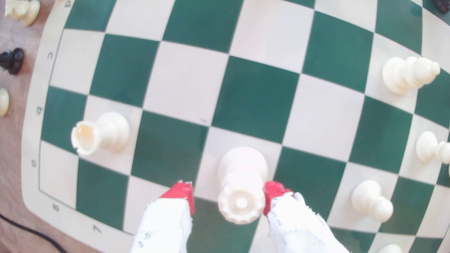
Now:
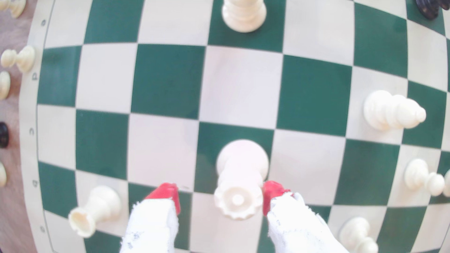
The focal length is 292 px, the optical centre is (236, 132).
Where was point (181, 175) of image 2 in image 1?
[200, 107]
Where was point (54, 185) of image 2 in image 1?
[60, 112]
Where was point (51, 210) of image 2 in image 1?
[49, 140]
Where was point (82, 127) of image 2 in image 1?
[107, 52]
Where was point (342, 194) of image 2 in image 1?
[357, 151]
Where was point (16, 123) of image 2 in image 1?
[35, 48]
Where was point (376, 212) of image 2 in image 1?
[388, 179]
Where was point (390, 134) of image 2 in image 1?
[404, 100]
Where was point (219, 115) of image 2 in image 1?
[249, 53]
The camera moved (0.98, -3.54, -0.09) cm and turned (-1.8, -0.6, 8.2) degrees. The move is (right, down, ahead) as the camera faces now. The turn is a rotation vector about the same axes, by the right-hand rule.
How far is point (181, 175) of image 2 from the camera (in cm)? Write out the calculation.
Same point in image 1: (200, 107)
Lens distortion: small
Without the rotation = (200, 107) rotated by (1.8, 0.6, -8.2) degrees = (199, 103)
Disparity in y = 103 − 175 = -72 px
Pixels from centre = 103 − 132 = -29 px
Depth = (focal length × move down − pixels from centre × move ahead) / disparity = (292 × (-3.54) − (-29) × (-0.09)) / (-72) = (-1033.68 − 2.61) / (-72) = -1036.29 / (-72) = 14.4 cm
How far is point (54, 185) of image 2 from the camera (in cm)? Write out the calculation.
Same point in image 1: (60, 112)
Lens distortion: too large to triangulate
Estimated depth ≈ 14.5 cm
